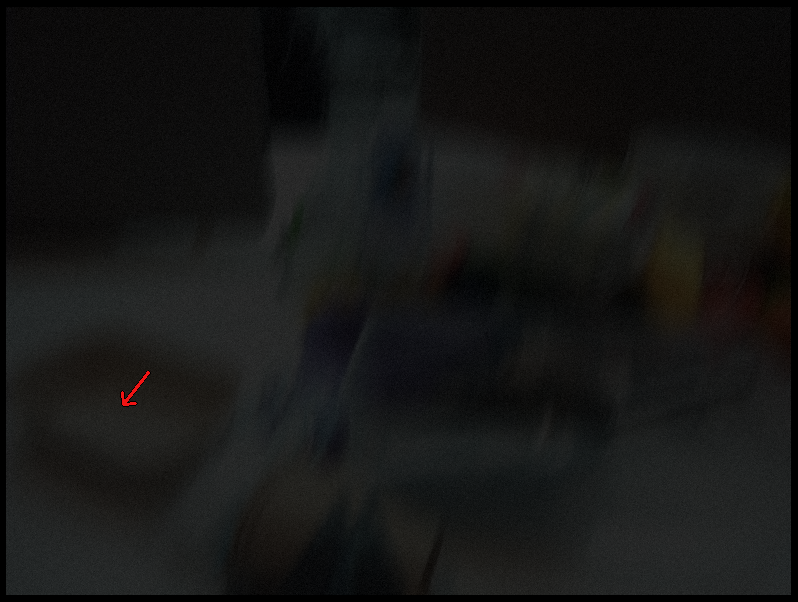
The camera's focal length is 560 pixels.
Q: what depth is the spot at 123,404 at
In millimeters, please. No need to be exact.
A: 471
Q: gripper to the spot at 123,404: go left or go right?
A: left
